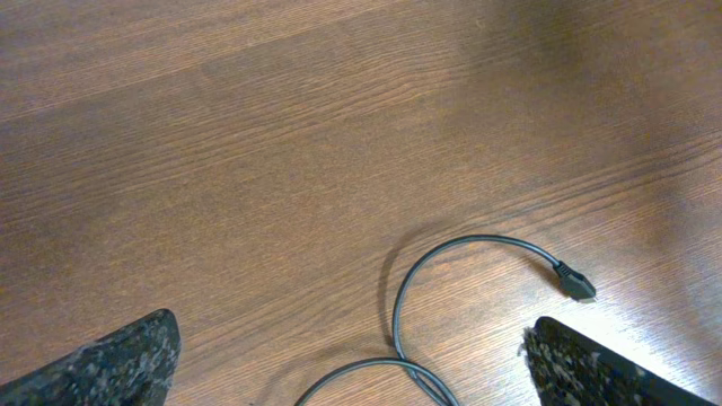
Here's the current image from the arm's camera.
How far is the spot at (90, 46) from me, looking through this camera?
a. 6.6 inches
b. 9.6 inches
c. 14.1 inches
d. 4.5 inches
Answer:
c.
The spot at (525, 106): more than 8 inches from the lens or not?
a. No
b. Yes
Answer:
b.
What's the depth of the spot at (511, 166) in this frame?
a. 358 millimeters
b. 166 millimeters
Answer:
a.
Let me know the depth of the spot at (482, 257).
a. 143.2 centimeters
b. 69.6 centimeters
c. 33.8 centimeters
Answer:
c.
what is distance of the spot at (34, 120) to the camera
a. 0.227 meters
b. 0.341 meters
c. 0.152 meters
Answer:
b.
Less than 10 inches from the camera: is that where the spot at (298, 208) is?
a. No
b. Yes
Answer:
a.
